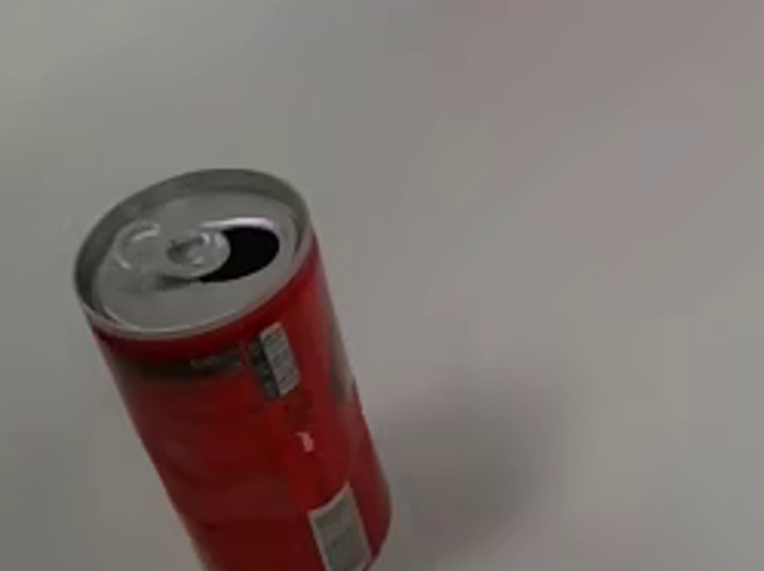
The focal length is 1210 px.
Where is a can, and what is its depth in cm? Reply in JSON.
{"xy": [216, 320], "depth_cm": 24.0}
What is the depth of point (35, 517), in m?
0.338
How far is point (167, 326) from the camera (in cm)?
24.1
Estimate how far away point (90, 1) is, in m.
0.589
